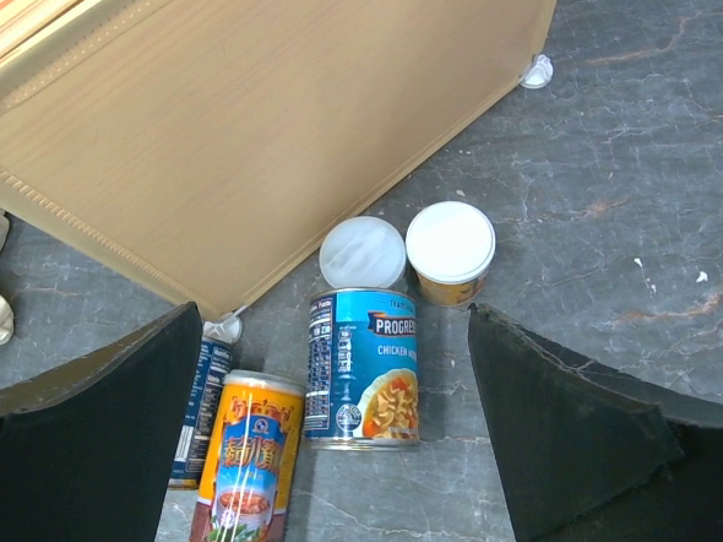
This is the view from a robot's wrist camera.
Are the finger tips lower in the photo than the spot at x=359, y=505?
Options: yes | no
no
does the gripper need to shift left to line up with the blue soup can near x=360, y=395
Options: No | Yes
No
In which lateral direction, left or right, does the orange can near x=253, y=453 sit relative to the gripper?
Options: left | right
left
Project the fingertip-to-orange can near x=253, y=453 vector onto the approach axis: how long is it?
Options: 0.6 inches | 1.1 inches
1.1 inches
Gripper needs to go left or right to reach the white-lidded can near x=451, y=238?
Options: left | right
right
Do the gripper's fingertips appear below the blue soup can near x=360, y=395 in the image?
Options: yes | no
no
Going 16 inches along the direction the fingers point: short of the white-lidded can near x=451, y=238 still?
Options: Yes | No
No
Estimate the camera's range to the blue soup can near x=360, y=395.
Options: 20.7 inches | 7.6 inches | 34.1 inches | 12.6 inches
12.6 inches
